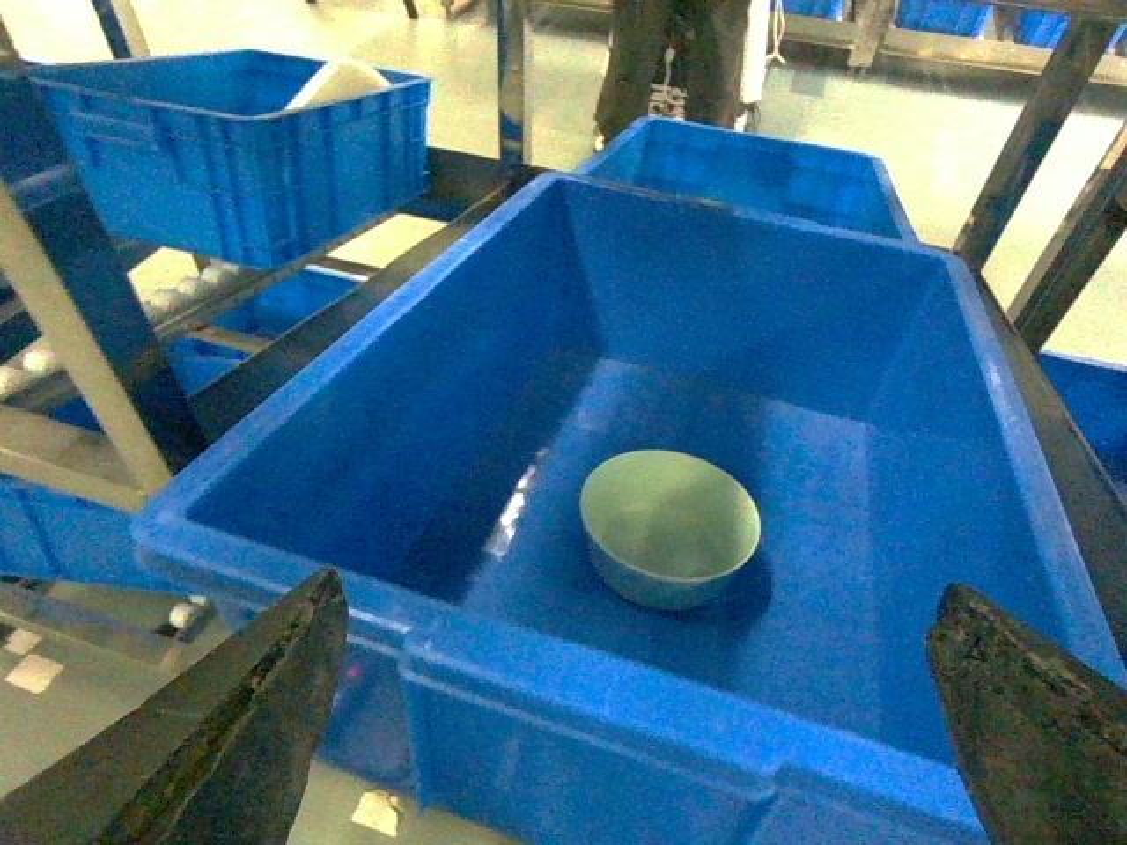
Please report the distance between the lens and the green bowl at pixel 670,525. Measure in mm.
roughly 525 mm
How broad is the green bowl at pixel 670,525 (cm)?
roughly 12 cm
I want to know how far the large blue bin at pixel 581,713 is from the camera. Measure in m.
roughly 0.20 m
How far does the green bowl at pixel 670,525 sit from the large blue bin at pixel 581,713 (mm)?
roughly 328 mm
